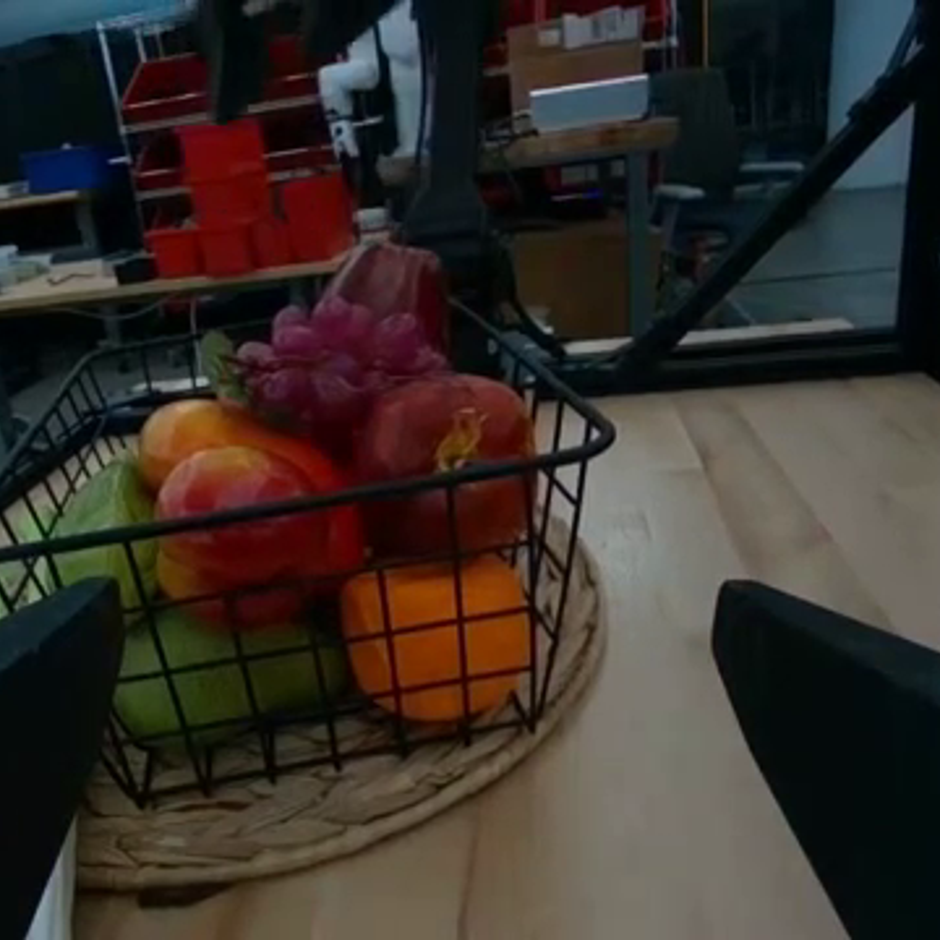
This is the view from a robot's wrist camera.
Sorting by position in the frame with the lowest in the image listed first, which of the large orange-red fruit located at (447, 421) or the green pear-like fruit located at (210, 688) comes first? The green pear-like fruit
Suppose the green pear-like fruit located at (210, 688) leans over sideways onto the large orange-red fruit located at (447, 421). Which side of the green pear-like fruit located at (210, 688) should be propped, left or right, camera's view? Right
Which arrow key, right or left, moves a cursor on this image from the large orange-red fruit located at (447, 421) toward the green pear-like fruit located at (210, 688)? Left
